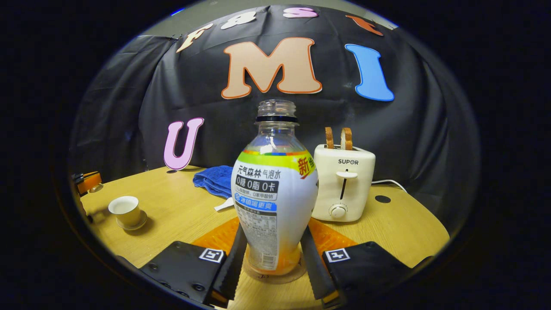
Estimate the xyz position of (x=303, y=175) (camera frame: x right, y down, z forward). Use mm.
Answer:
(15, 11, 74)

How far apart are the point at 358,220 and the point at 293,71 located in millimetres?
550

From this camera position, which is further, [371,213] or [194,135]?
[194,135]

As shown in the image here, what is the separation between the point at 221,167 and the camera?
0.528 m

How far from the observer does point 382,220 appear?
8.50 inches

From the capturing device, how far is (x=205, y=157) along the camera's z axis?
0.622m

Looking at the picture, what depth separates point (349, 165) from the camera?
207 millimetres

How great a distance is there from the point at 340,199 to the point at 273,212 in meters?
0.205

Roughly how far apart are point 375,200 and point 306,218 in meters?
0.372

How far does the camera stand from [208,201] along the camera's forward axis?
0.327 metres

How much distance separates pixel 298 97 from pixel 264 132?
418 mm

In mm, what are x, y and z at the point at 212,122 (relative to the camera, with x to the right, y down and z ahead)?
(-285, -185, 553)

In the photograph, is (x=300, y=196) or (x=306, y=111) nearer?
(x=300, y=196)

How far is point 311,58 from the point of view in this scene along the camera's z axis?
36.9 centimetres

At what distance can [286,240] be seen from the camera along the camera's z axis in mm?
80

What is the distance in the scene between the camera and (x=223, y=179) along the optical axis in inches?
16.38

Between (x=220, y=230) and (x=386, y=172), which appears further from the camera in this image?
(x=386, y=172)

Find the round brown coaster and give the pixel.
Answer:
(275, 275)
